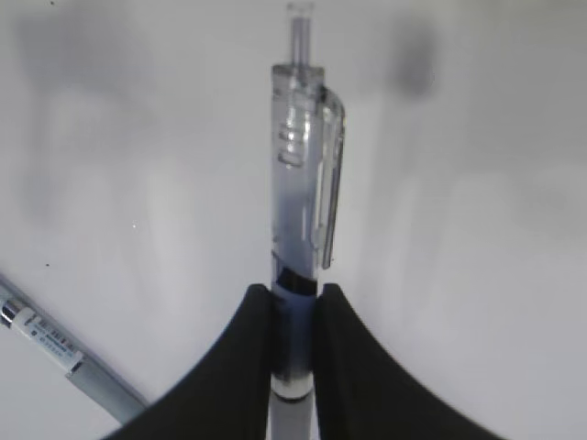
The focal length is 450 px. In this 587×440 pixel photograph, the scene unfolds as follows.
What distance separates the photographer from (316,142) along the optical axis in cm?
9.5

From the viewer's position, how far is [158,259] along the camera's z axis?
0.650ft

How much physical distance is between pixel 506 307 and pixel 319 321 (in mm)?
134

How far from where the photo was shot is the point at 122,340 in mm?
209

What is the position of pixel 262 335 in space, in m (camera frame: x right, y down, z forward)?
(-0.007, 0.026, 0.090)

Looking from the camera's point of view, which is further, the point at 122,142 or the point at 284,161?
the point at 122,142

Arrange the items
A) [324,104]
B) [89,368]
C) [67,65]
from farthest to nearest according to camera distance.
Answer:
1. [89,368]
2. [67,65]
3. [324,104]

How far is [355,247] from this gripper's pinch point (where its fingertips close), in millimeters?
78

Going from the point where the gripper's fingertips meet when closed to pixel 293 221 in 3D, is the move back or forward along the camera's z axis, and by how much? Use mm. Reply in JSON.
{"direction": "back", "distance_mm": 20}

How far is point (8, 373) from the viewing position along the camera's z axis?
0.215m

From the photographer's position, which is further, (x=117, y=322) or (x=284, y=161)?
(x=117, y=322)

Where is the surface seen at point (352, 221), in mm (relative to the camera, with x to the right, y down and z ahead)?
(24, 8, 191)

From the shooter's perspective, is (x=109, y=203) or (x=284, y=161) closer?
(x=284, y=161)

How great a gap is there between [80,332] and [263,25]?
158 mm

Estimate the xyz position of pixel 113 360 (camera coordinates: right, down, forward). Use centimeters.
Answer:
(-8.5, 7.4, 21.1)

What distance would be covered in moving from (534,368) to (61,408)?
0.223 metres

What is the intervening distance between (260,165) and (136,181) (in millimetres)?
53

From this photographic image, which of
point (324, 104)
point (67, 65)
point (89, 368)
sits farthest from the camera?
point (89, 368)

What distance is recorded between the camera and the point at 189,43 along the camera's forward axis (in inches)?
6.87

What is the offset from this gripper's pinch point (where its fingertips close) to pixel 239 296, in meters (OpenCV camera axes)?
(-0.024, 0.016, 0.080)

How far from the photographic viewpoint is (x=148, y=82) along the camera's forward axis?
0.586 feet

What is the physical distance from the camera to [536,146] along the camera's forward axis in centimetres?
18.0

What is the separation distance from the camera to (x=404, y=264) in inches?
7.68

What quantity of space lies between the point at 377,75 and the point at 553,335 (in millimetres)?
138

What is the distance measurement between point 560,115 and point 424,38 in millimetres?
61

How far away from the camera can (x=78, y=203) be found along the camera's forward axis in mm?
192

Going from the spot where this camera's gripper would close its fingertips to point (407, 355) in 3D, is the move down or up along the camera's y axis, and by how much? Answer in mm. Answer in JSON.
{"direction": "down", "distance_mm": 44}
